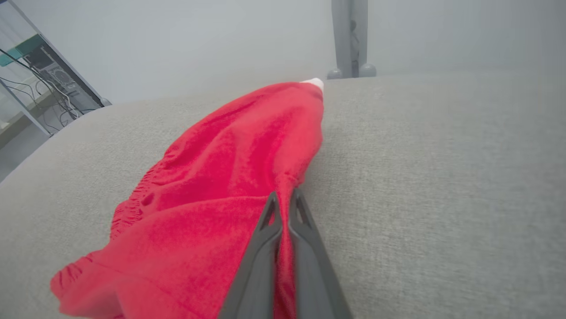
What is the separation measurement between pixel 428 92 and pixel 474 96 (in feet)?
0.130

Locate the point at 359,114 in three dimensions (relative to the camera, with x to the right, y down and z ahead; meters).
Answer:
(0.081, -0.066, 0.228)

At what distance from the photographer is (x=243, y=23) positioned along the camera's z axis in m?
0.509

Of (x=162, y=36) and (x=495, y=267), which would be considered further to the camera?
(x=162, y=36)

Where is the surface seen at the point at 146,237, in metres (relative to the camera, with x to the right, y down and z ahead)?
(-0.086, 0.037, 0.136)

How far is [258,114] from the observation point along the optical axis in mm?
154

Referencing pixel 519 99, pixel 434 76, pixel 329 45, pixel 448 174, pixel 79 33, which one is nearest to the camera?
pixel 448 174

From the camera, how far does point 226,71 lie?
0.616 m

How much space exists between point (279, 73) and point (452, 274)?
575 millimetres

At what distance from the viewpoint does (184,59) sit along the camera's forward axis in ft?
2.044

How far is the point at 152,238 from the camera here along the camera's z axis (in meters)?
0.135

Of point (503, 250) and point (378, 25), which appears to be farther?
point (378, 25)

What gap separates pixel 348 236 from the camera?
142 millimetres

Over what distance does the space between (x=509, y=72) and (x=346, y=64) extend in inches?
13.63

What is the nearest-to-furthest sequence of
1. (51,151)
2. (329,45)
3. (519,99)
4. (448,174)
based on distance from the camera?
(448,174) < (519,99) < (51,151) < (329,45)

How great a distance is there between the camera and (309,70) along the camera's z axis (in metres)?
0.545

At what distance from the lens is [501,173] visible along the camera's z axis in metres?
0.140

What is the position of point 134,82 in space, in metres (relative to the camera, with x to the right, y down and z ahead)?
(-0.505, -0.325, 0.727)

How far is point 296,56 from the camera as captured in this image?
1.742ft

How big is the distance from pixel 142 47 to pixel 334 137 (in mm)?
703

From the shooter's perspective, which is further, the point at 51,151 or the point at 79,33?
the point at 79,33

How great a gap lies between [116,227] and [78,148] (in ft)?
0.904

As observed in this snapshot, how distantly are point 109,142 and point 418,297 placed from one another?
0.409 m
